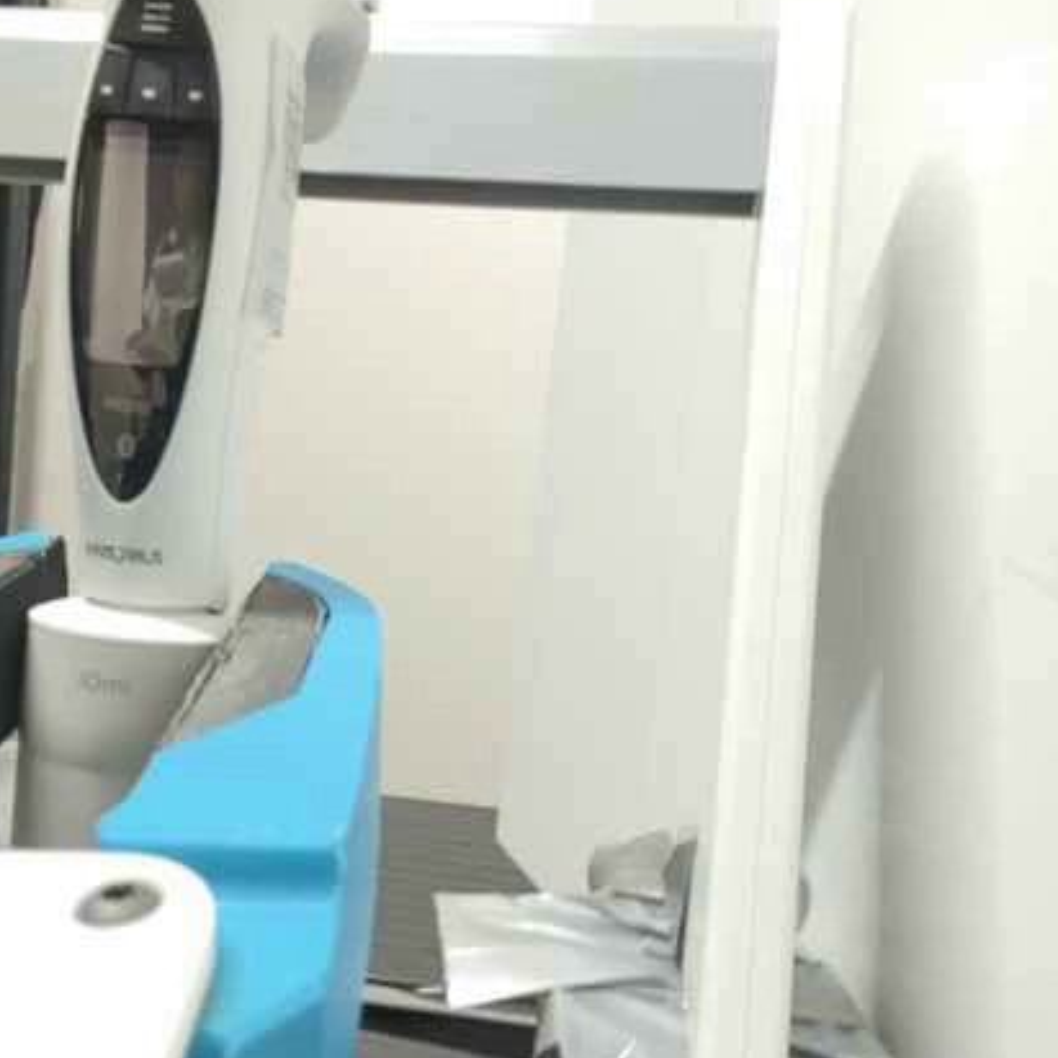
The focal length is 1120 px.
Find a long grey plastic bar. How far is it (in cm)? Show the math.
Pixel: (621, 119)
Edges: (534, 204), (541, 26)
Apparent size = √((541 - 534)² + (204 - 26)²) = 178 px
True size ≈ 5.0 cm
Distance from the camera = focal length × true size / apparent size = 1120 × 5.0 / 178 = 31.5 cm
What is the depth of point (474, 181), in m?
0.320
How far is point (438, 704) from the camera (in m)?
1.118
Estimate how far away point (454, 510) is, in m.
1.108
